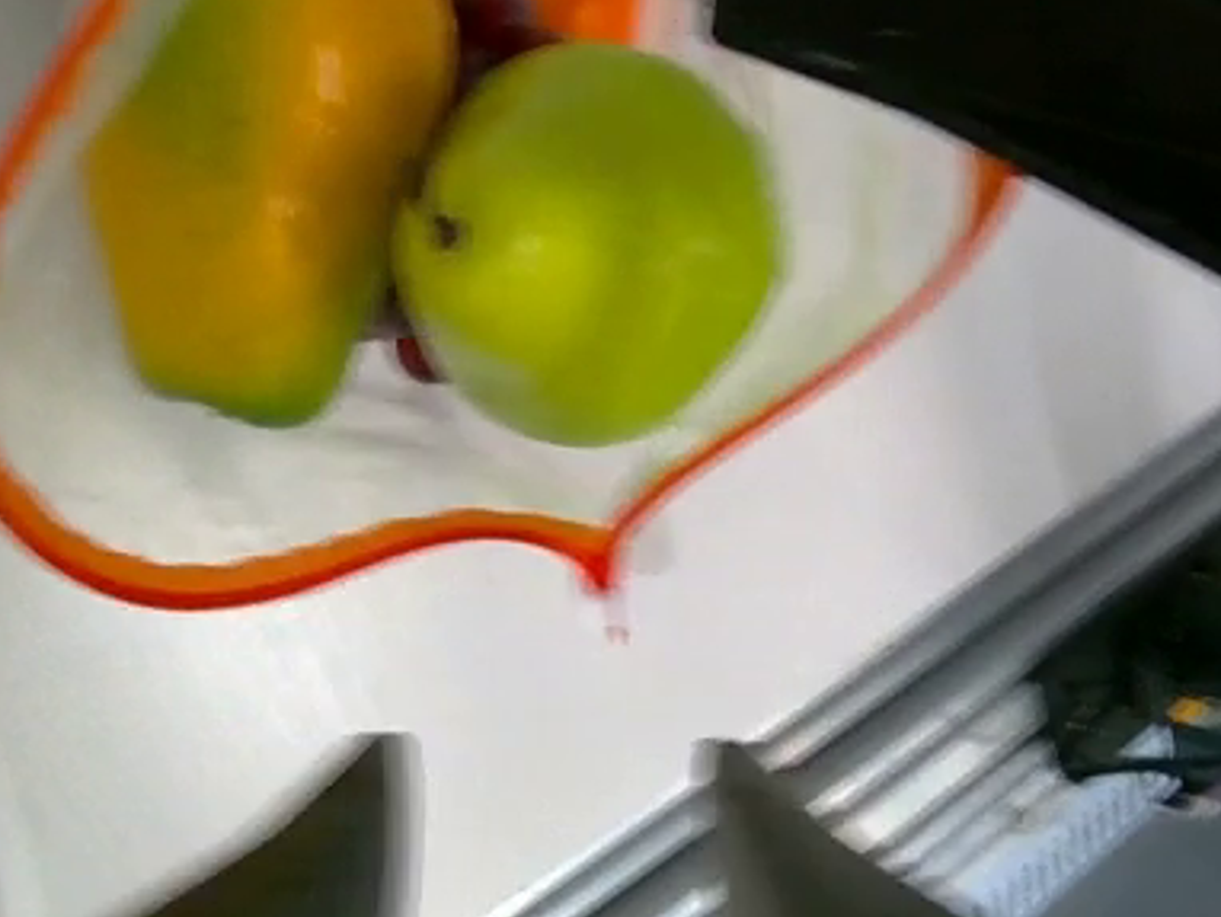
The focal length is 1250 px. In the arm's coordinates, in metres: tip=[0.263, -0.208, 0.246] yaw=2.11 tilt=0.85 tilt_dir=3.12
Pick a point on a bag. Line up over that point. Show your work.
Bag: pixel (174, 506)
Going straight down, the gripper lands at: (130, 543)
Gap right in the picture ≈ 0.013 m
Gap up in the picture ≈ 0.010 m
Picture right, in the arm's axes = (cos(yaw), sin(yaw)) = (cos(2.11), sin(2.11)) = (-0.513, 0.858)
Picture up, in the arm's axes = (-sin(yaw), cos(yaw)) = (-0.858, -0.513)
Move = gap right * picture right + gap up * picture up = 0.013 * (-0.513, 0.858) + 0.010 * (-0.858, -0.513) = (-0.015, 0.006) m
Goal = tip + move = (0.263, -0.208) + (-0.015, 0.006) = (0.248, -0.202) m
Distance to move = sqrt((-0.015)^2 + 0.006^2) = 0.016 m
Lined up before the move (within 0.02 m)? 0.016 < 0.02, so yes
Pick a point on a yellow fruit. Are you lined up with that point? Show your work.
Yellow fruit: pixel (250, 170)
Going straight down, the gripper lands at: (130, 543)
Gap right in the picture ≈ -0.002 m
Gap up in the picture ≈ 0.082 m
Picture right, in the arm's axes = (cos(yaw), sin(yaw)) = (cos(2.11), sin(2.11)) = (-0.513, 0.858)
Picture up, in the arm's axes = (-sin(yaw), cos(yaw)) = (-0.858, -0.513)
Move = gap right * picture right + gap up * picture up = -0.002 * (-0.513, 0.858) + 0.082 * (-0.858, -0.513) = (-0.069, -0.044) m
Goal = tip + move = (0.263, -0.208) + (-0.069, -0.044) = (0.194, -0.252) m
Distance to move = sqrt((-0.069)^2 + (-0.044)^2) = 0.082 m
Lined up (within 0.02 m)? 0.082 >= 0.02, so no
